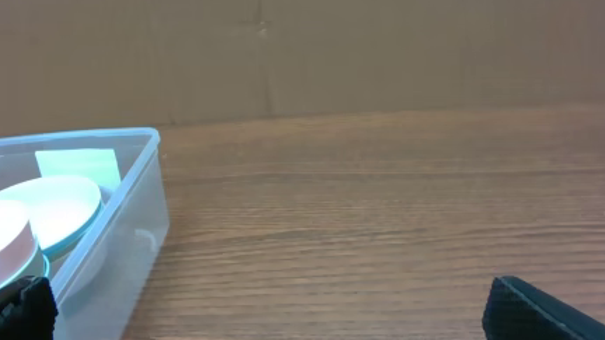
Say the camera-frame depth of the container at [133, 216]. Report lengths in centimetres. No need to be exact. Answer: 34
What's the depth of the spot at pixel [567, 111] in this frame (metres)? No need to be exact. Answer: 0.57
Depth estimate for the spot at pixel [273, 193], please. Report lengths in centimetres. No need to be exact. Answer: 47
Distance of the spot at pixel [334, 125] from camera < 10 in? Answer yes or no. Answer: no
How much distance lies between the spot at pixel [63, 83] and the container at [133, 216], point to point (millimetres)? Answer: 400
